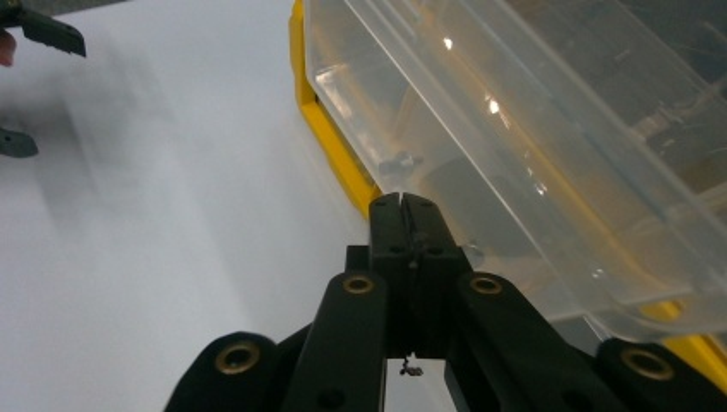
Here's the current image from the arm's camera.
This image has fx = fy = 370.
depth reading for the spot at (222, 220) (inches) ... 13.4
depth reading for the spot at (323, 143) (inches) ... 14.2
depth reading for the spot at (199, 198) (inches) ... 13.6
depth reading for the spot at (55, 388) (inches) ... 10.6
